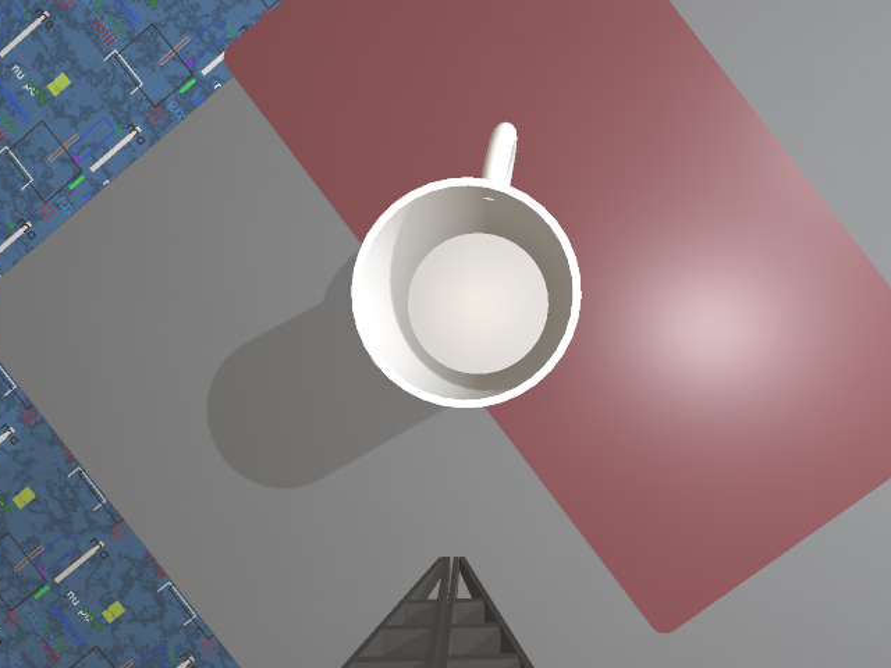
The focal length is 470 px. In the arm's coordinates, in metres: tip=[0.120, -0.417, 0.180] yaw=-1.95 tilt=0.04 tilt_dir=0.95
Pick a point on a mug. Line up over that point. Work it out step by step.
Mug: at (467, 287)
Spot straight below the gripper: (477, 440)
Offset right in the image ≈ -0.004 m
Offset up in the image ≈ 0.089 m
Image right, in the arm's axes = (cos(yaw), sin(yaw)) = (cos(-1.95), sin(-1.95)) = (-0.370, -0.929)
Image up, in the arm's axes = (-sin(yaw), cos(yaw)) = (0.929, -0.370)
Move = offset right × image right + offset up × image up = -0.004 × (-0.370, -0.929) + 0.089 × (0.929, -0.370) = (0.084, -0.029) m
New position = tip + move = (0.120, -0.417) + (0.084, -0.029) = (0.204, -0.446) m
Length of the move = √(0.084² + (-0.029)²) = 0.089 m
Lined up before the move (within 0.02 m)? 0.089 ≥ 0.02, so no
